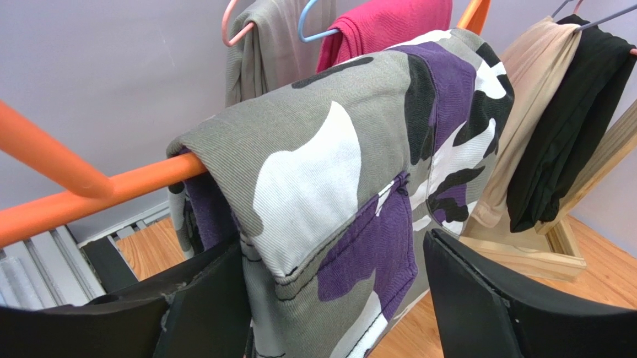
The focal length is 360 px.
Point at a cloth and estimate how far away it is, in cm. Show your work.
Position in the image: (568, 133)
Edge pixels: (521, 230), (615, 37)
Apparent size = sqrt((615 - 521)**2 + (230 - 37)**2) = 215 px
True size ~ 26.0 cm
Distance from the camera = focal length * true size / apparent size = 360 * 26.0 / 215 = 43.5 cm
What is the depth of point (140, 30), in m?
0.44
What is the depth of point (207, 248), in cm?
12.5
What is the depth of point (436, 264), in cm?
12.9
